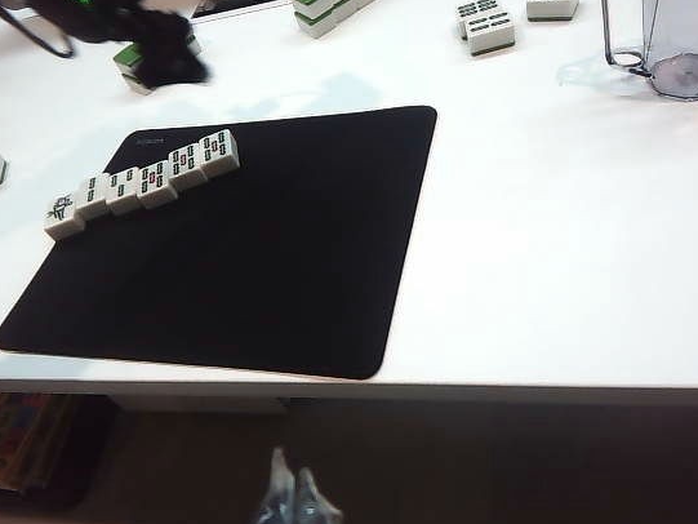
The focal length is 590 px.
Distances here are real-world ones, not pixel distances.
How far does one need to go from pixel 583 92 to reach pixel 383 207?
20.2 centimetres

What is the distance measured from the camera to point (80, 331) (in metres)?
0.50

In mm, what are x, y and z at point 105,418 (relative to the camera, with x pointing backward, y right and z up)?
(-1343, -555, -357)

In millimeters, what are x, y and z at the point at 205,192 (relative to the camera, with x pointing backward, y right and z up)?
(-571, -139, 67)

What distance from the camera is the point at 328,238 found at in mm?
485

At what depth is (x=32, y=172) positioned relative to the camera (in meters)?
0.70

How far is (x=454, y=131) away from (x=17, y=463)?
1.07 m

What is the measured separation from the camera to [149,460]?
129.7 cm

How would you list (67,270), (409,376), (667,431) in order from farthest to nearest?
(667,431) > (67,270) > (409,376)

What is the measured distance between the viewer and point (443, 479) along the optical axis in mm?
1097

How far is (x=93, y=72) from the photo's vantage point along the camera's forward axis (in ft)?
2.70

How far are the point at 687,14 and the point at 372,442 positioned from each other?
0.96 m

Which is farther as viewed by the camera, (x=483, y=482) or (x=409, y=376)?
(x=483, y=482)

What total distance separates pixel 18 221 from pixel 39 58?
40.4cm

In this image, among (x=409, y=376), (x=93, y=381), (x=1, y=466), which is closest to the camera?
(x=409, y=376)

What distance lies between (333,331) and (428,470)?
78.7cm

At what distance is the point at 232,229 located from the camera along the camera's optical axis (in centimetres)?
52.7

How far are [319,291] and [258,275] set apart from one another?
0.196 ft

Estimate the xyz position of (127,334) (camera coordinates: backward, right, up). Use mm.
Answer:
(-484, -182, -60)

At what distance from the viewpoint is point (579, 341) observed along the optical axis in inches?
14.49

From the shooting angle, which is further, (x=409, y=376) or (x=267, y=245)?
(x=267, y=245)

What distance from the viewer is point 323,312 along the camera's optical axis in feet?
1.44

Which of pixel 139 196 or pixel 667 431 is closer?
pixel 139 196
